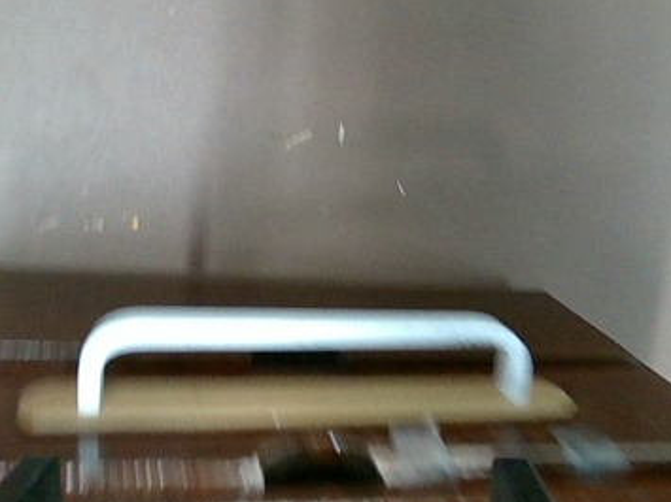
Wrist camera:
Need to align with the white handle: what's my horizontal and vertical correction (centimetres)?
left 4.0, up 1.0
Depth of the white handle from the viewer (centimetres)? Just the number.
25.2
